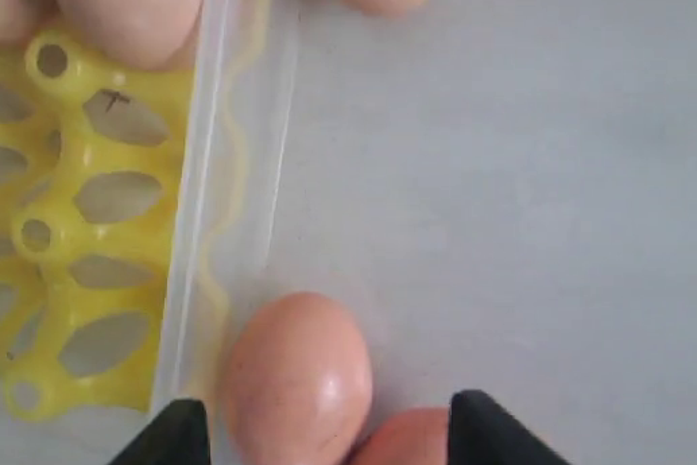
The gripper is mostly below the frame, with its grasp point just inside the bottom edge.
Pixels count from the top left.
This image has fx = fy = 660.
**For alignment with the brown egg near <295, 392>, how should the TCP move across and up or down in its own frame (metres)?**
Left by 0.007 m / down by 0.023 m.

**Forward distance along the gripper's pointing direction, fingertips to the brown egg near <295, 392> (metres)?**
Approximately 0.054 m.

